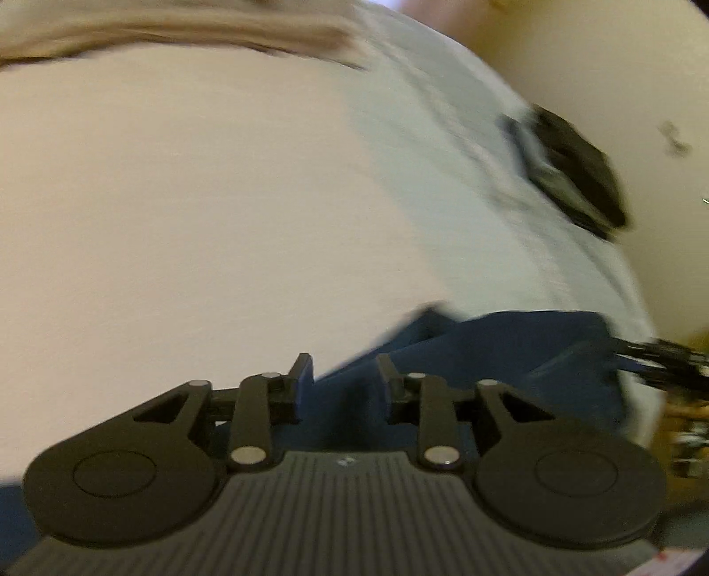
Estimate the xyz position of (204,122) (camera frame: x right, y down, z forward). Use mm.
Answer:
(-146, -164, 293)

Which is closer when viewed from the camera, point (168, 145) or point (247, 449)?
point (247, 449)

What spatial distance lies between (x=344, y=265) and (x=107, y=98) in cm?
33.1

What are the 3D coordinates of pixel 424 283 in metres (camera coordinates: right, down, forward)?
(0.073, 0.003, 0.299)

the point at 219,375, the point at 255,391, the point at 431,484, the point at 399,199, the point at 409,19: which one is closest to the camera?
the point at 431,484

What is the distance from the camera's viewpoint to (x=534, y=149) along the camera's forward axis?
0.631 metres

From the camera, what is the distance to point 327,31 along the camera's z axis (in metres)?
0.433

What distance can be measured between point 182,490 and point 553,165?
2.534ft

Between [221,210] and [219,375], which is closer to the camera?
[219,375]

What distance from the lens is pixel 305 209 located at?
11.30 inches

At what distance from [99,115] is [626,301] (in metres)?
0.930

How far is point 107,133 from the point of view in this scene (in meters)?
0.238

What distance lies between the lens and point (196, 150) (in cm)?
27.1

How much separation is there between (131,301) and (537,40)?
7.489ft

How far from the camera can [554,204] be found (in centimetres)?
55.9

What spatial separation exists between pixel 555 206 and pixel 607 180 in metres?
0.198

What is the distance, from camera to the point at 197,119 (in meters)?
0.291

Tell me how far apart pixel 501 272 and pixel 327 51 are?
45.4 centimetres

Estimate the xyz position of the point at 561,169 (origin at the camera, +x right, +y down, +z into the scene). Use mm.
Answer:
(469, -238, 574)

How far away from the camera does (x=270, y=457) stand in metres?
0.060

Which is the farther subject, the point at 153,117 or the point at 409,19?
the point at 409,19

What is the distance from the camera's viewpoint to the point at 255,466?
2.25 inches

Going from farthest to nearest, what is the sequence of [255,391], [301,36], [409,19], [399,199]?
[409,19], [301,36], [399,199], [255,391]
